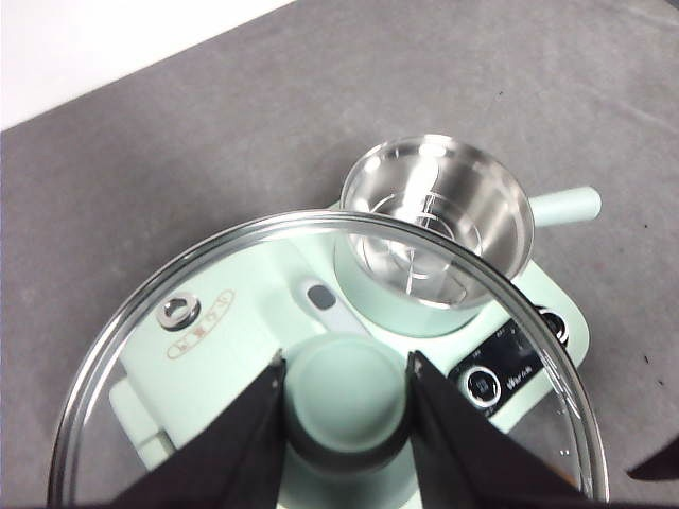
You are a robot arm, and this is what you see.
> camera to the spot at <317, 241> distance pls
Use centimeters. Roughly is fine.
44 centimeters, roughly.
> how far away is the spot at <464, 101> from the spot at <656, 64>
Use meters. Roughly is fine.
Looks like 0.31 meters.
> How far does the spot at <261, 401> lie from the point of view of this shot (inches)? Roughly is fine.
4 inches, roughly.
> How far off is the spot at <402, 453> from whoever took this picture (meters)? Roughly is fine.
0.11 meters, roughly.
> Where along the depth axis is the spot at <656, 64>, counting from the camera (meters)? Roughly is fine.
About 0.69 meters from the camera.
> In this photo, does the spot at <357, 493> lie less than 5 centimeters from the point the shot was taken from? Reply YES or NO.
NO
